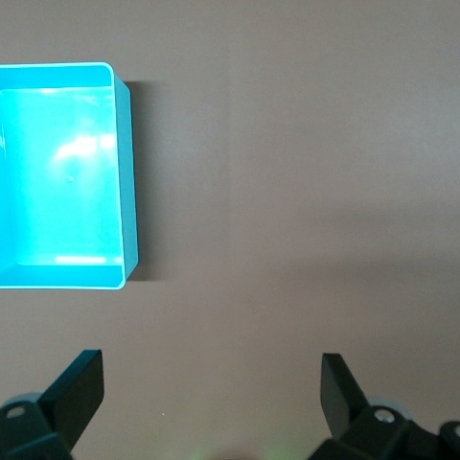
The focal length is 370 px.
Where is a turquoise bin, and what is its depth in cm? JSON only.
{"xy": [42, 139], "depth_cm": 62.2}
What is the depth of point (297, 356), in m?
0.670
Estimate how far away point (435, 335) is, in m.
0.654
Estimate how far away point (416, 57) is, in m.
0.577
